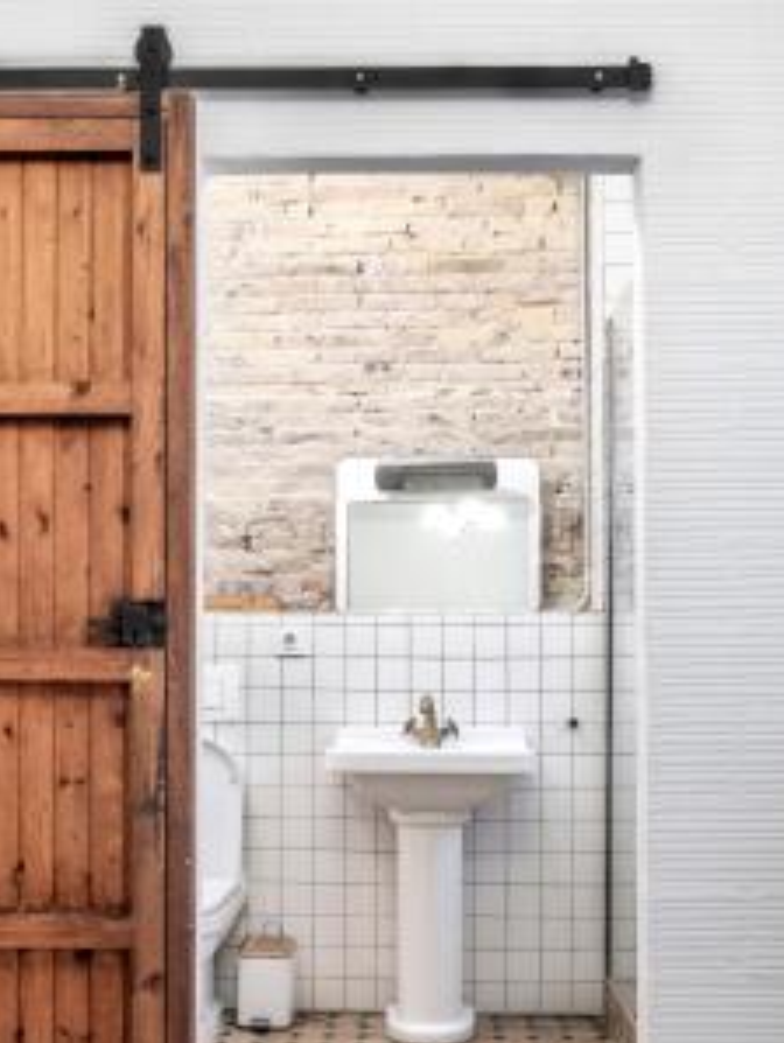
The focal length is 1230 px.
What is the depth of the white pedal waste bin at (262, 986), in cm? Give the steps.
Edges: (267, 930), (265, 1030)
Actual size ~ 31.5 cm
Apparent size = sqrt((267 - 265)**2 + (1030 - 930)**2) = 100 px
Distance = focal length * actual size / apparent size = 1230 * 31.5 / 100 = 387.4 cm
